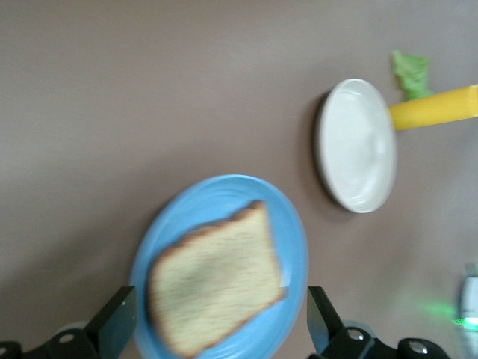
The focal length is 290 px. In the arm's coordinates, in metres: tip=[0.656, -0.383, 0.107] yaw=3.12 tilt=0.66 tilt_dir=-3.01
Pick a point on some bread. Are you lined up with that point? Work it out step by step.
Bread: at (213, 280)
Spot straight below the gripper: (155, 257)
Offset right in the picture ≈ 0.051 m
Offset up in the picture ≈ -0.028 m
Picture right, in the arm's axes = (cos(yaw), sin(yaw)) = (cos(3.12), sin(3.12)) = (-1.000, 0.022)
Picture up, in the arm's axes = (-sin(yaw), cos(yaw)) = (-0.022, -1.000)
Move = offset right · picture right + offset up · picture up = 0.051 · (-1.000, 0.022) + (-0.028) · (-0.022, -1.000) = (-0.050, 0.029) m
Target = tip + move = (0.656, -0.383) + (-0.050, 0.029) = (0.606, -0.354) m
Length of the move = √((-0.050)² + 0.029²) = 0.058 m
Lined up (within 0.02 m)? 0.058 ≥ 0.02, so no
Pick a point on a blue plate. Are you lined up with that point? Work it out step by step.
Blue plate: at (216, 197)
Spot straight below the gripper: (155, 257)
Offset right in the picture ≈ 0.069 m
Offset up in the picture ≈ 0.048 m
Picture right, in the arm's axes = (cos(yaw), sin(yaw)) = (cos(3.12), sin(3.12)) = (-1.000, 0.022)
Picture up, in the arm's axes = (-sin(yaw), cos(yaw)) = (-0.022, -1.000)
Move = offset right · picture right + offset up · picture up = 0.069 · (-1.000, 0.022) + 0.048 · (-0.022, -1.000) = (-0.070, -0.046) m
Target = tip + move = (0.656, -0.383) + (-0.070, -0.046) = (0.586, -0.429) m
Length of the move = √((-0.070)² + (-0.046)²) = 0.084 m
Lined up (within 0.02 m)? 0.084 ≥ 0.02, so no
